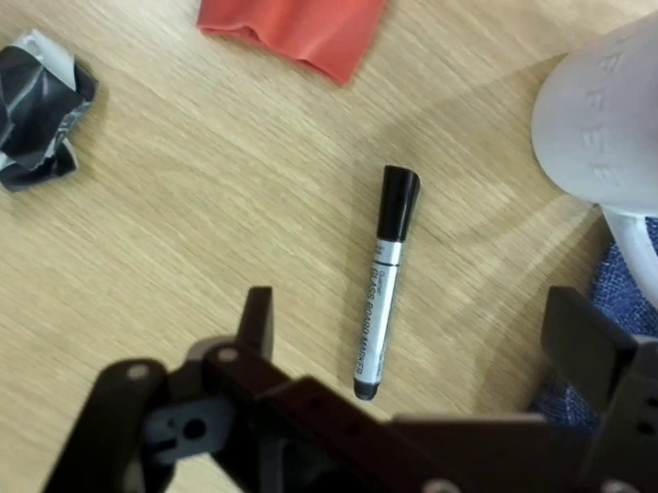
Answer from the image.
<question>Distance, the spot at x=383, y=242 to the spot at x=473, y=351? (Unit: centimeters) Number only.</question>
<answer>8.9</answer>
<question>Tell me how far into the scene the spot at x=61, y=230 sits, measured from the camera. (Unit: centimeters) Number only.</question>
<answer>28.2</answer>
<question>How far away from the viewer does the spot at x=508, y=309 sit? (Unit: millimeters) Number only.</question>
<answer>296</answer>
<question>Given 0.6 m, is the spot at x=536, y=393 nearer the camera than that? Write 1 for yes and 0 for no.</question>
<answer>1</answer>
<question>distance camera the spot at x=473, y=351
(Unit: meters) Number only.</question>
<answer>0.300</answer>
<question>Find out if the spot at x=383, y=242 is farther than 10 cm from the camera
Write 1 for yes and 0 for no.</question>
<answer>1</answer>
